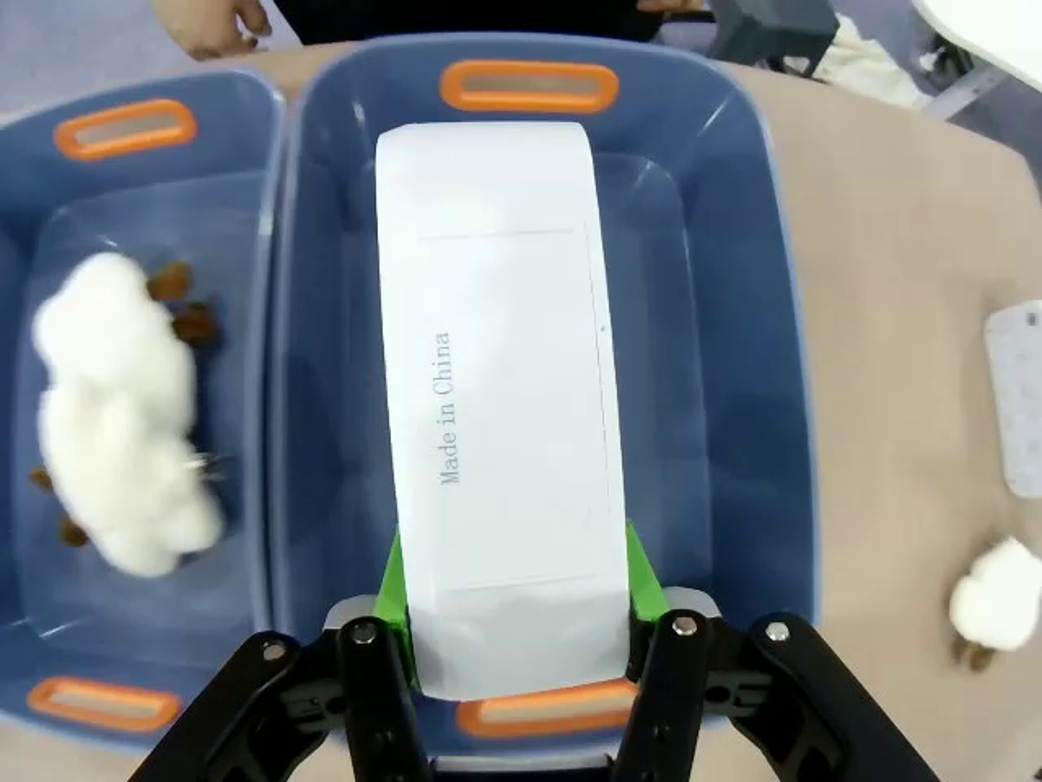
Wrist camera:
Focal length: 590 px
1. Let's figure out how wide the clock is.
1.9 in
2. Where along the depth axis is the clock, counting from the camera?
4.7 in
